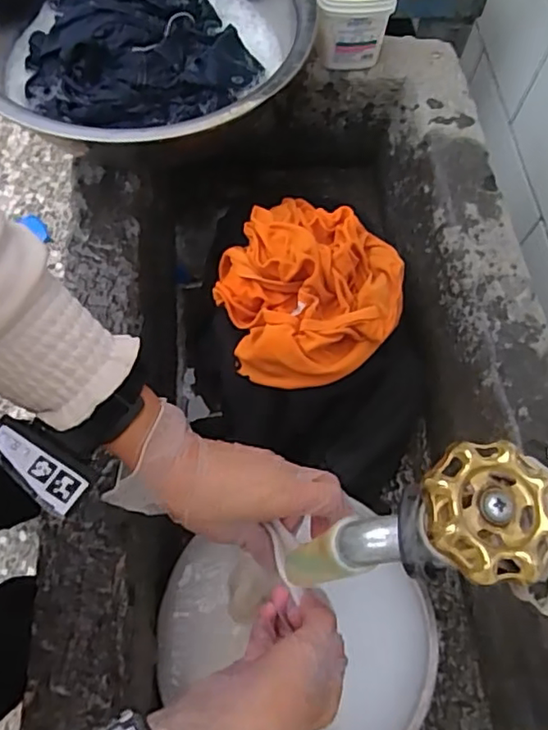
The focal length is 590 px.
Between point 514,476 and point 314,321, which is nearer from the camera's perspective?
point 514,476

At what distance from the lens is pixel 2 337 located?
336 mm

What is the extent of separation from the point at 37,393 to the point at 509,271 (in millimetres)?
486

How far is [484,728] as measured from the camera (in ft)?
1.996

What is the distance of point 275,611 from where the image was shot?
1.339 feet

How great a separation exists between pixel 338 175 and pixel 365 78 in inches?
6.58

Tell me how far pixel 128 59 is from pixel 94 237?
7.83 inches

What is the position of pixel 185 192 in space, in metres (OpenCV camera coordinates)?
(-0.132, -0.261, 0.864)

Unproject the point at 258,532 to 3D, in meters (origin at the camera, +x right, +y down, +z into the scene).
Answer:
(-0.010, 0.112, 0.419)

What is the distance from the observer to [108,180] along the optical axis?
0.641 m

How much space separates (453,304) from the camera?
0.631 m

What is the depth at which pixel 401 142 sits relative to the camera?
29.07 inches

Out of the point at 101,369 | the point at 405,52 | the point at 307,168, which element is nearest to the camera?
the point at 101,369

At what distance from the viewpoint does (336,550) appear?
0.265 meters

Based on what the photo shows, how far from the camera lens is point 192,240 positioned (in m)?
0.840

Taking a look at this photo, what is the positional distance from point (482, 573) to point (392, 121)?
2.325 feet

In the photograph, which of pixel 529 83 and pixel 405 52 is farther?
pixel 529 83

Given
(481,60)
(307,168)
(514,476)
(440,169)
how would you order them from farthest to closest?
(481,60), (307,168), (440,169), (514,476)

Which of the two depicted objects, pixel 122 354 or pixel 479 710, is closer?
pixel 122 354

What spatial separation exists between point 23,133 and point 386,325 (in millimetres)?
1307

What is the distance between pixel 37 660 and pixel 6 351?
274 millimetres

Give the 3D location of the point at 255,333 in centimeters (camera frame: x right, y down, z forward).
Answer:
(-1.8, -3.3, 58.2)

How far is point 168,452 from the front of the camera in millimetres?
383
